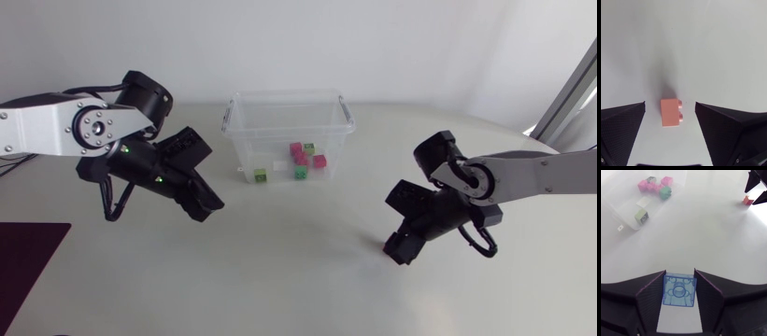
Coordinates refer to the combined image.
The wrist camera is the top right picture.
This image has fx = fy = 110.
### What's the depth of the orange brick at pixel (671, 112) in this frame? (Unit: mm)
About 112 mm from the camera.

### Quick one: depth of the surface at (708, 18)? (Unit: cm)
Maybe 16.4 cm.

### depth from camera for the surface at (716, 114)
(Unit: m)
Around 0.075 m.

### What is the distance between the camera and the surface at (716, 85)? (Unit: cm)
I'd say 15.4 cm.

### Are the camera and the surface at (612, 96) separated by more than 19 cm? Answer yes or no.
no

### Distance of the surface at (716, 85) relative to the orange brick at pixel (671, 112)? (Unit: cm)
roughly 8.0 cm

